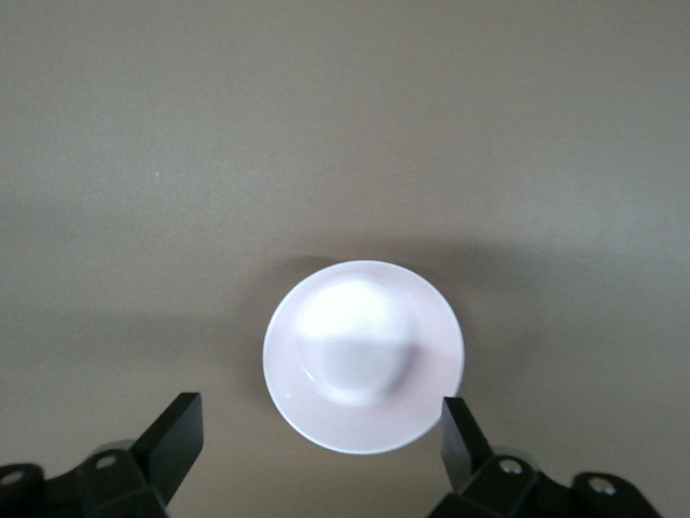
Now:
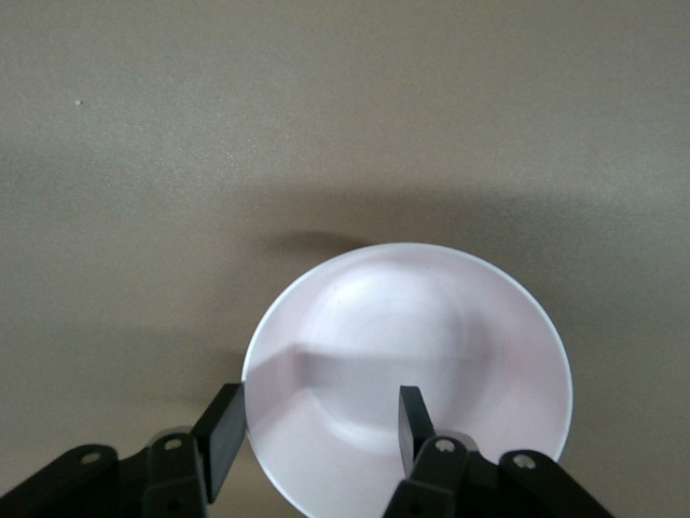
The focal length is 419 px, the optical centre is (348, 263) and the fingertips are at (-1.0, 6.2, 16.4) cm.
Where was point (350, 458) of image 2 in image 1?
[329, 407]
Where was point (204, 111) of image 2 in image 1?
[236, 179]
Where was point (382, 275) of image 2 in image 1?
[349, 284]
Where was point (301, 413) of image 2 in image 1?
[296, 376]
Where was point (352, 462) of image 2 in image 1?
[329, 410]
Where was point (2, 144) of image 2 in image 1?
[109, 199]
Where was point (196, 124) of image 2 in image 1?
[230, 187]
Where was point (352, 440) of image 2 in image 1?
[328, 396]
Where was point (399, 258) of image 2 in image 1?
[358, 272]
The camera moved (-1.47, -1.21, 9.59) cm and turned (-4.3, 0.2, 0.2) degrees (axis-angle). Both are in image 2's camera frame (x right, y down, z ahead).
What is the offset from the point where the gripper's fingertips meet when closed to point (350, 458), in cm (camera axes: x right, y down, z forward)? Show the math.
Same point in image 1: (329, 407)
Lens distortion: small
Corrected for the turn = (329, 407) rotated by (4.3, -0.2, -0.2) degrees = (328, 373)
Shift in y = 373 − 458 = -85 px
Pixels from centre = 373 − 263 = 110 px
Depth = (focal length × move down − pixels from centre × move ahead) / shift = (419 × (-1.21) − 110 × 9.59) / (-85) = (-506.99 − 1054.9) / (-85) = -1561.89 / (-85) = 18.4 cm
Right of the camera = (x − centre x) × depth / focal length = (350 − 348) × 18.4 / 419 = 0.1 cm
Down from the camera = (y − centre y) × depth / focal length = (458 − 263) × 18.4 / 419 = 8.6 cm
Offset = (right, down, depth) − fingertips = (0.1, 8.6, 18.4) − (-1.0, 6.2, 16.4) = (1.1, 2.4, 2.0) cm
If I closed now, would that point be between the fingertips? no
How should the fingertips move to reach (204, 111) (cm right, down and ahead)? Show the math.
Same point in image 1: (236, 179)
Lens distortion: small
Corrected for the turn = (236, 179) rotated by (4.3, -0.2, -0.2) degrees = (232, 146)
Shift in y = 146 − 111 = 35 px
Pixels from centre = 146 − 263 = -117 px
Depth = (focal length × move down − pixels from centre × move ahead) / shift = (419 × (-1.21) − (-117) × 9.59) / 35 = (-506.99 − (-1122.03)) / 35 = 615.04 / 35 = 17.6 cm
Right of the camera = (x − centre x) × depth / focal length = (204 − 348) × 17.6 / 419 = -6.0 cm
Down from the camera = (y − centre y) × depth / focal length = (111 − 263) × 17.6 / 419 = -6.4 cm
Offset = (right, down, depth) − fingertips = (-6.0, -6.4, 17.6) − (-1.0, 6.2, 16.4) = (-5.0, -12.6, 1.2) cm
If I closed now, would that point be between the fingertips? no
